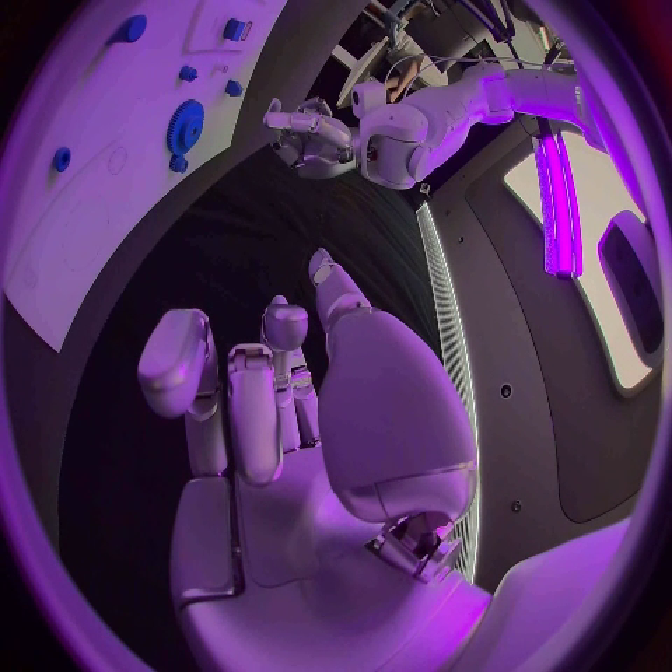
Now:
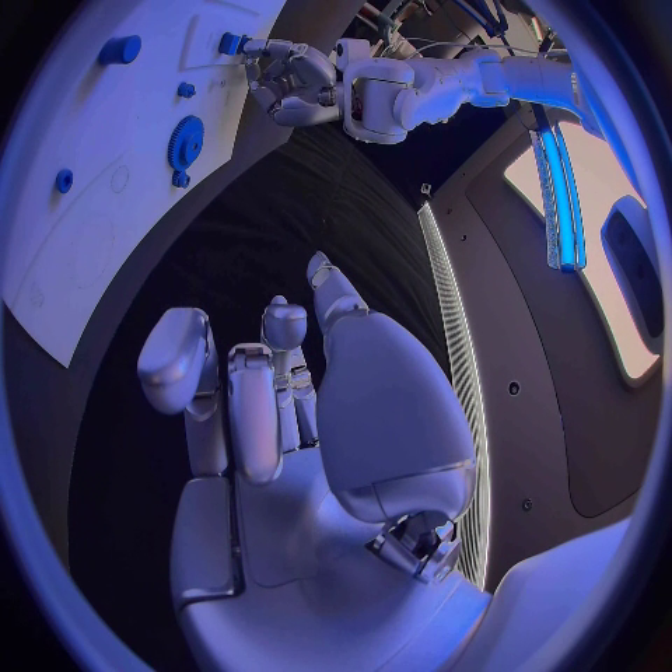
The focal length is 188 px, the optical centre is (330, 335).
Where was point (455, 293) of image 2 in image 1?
[451, 295]
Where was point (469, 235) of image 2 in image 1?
[467, 238]
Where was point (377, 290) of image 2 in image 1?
[373, 287]
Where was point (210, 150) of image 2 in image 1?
[210, 135]
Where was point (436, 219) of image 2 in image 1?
[434, 220]
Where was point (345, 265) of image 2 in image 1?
[342, 261]
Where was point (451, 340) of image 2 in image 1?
[445, 342]
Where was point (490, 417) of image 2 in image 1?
[481, 420]
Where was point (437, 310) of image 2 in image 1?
[432, 310]
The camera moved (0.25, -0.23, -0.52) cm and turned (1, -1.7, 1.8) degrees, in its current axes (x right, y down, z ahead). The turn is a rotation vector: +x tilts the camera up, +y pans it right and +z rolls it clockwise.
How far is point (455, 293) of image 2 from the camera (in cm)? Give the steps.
In image 1: (451, 295)
Lens distortion: too large to triangulate
Depth ≈ 161.5 cm
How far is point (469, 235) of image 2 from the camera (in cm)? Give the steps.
In image 1: (467, 238)
Lens distortion: too large to triangulate
Depth ≈ 164.3 cm
